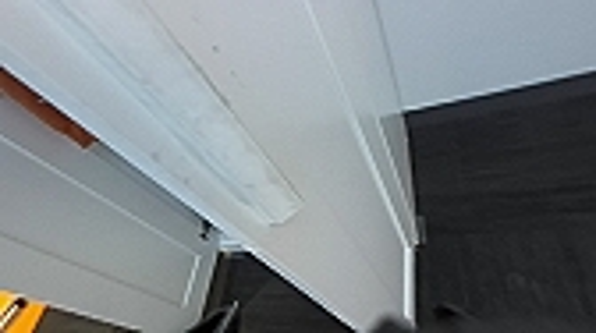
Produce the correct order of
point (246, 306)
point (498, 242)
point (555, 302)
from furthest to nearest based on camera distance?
point (246, 306) → point (498, 242) → point (555, 302)

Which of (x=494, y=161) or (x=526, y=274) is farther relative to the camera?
(x=494, y=161)

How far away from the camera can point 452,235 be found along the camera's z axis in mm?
997

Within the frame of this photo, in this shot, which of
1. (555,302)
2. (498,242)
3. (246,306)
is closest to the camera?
(555,302)

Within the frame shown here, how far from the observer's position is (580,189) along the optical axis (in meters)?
0.91

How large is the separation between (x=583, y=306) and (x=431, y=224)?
1.341 feet

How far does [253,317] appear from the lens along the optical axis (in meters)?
1.17

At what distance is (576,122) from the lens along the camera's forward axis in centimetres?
101.5

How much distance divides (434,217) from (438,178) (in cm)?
15.9

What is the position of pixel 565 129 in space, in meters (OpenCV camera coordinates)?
(0.918, -0.134, 1.020)

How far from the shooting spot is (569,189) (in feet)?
3.01

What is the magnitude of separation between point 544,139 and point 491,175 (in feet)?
0.68

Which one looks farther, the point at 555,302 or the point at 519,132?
the point at 519,132

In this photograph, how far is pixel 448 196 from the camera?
1074 millimetres

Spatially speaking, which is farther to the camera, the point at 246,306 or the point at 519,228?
the point at 246,306

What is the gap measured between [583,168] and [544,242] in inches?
10.95

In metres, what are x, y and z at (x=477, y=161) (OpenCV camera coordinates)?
(0.668, -0.030, 1.098)

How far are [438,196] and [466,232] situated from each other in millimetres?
155

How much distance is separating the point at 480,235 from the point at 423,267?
20.0 cm

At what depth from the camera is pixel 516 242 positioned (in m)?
0.91

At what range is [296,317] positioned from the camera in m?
1.09

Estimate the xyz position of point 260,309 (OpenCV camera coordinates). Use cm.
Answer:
(-11.0, 53.4, 117.2)

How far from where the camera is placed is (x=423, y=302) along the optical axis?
0.93 m
